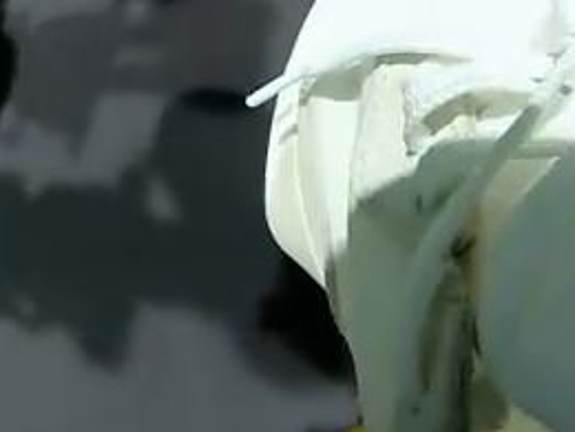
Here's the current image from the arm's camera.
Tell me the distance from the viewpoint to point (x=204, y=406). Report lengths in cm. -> 25.2
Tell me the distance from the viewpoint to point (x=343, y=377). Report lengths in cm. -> 23.4
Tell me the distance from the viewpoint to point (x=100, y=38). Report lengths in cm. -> 30.4
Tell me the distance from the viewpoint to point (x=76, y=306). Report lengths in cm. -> 28.3
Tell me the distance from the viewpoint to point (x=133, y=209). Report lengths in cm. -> 27.7
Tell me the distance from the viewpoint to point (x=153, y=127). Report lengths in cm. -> 28.0
